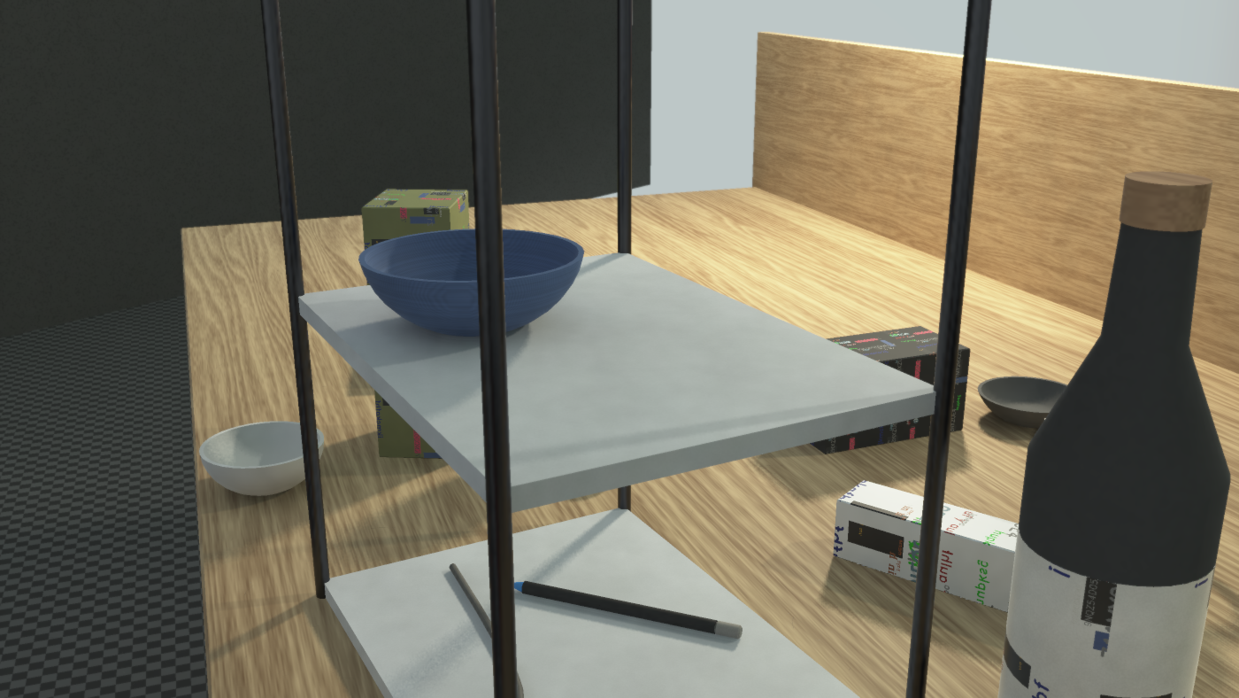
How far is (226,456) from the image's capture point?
2.946ft

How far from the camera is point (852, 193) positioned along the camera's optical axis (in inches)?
68.77

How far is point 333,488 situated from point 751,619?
14.06 inches

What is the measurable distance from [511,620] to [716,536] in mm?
386

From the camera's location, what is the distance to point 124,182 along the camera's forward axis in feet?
13.36

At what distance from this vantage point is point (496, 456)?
0.42 m

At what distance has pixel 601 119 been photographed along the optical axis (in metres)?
6.01

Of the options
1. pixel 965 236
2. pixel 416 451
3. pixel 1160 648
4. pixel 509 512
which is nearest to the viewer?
pixel 509 512

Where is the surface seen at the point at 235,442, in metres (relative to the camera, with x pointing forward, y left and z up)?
(0.908, 0.298, -0.072)

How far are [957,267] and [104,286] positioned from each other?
4.09 meters

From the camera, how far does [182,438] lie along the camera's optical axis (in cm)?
304.4

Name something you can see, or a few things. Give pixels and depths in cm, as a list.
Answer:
- bowl (1021, 399): 104.1 cm

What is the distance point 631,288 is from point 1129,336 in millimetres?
306

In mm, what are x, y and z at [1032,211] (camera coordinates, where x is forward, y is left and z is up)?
(1376, -486, 162)

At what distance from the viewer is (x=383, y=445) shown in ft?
3.07

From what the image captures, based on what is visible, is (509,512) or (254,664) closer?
(509,512)

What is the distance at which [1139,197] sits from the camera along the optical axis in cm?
43.3
